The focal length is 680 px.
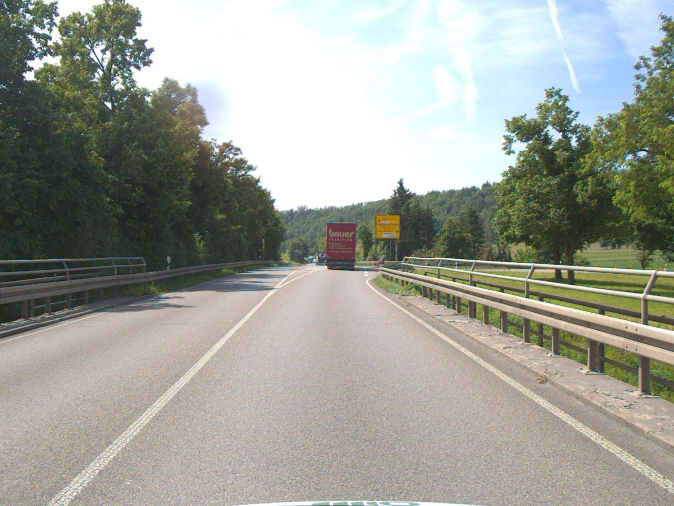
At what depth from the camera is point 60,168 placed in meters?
22.4

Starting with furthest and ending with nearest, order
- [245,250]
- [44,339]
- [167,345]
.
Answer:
[245,250], [44,339], [167,345]

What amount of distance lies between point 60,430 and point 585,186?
38252mm

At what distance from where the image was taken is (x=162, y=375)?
835 cm

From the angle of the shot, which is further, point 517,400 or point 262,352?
point 262,352

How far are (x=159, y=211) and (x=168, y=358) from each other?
2333cm

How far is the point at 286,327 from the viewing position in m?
13.9

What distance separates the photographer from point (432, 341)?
11.9 m

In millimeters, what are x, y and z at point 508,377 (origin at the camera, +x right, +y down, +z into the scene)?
(2120, 1467, 8455)

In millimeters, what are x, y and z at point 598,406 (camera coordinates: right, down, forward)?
(2599, 1454, 6793)

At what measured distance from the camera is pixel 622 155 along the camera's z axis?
33678mm

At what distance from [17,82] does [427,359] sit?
19895 mm

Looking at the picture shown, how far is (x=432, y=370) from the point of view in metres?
8.98

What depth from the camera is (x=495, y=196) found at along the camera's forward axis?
47732 mm

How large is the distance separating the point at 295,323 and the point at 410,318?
2.90 metres

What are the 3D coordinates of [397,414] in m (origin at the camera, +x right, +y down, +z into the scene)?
(0.57, 1.46, 6.49)

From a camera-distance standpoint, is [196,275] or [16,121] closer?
[16,121]

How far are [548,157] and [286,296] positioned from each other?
1040 inches

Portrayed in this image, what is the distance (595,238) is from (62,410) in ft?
145

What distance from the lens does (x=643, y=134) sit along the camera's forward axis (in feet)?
108

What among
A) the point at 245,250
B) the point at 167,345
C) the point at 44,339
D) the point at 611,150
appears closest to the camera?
the point at 167,345

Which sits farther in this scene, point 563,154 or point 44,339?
point 563,154

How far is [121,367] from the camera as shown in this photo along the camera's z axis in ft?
29.3
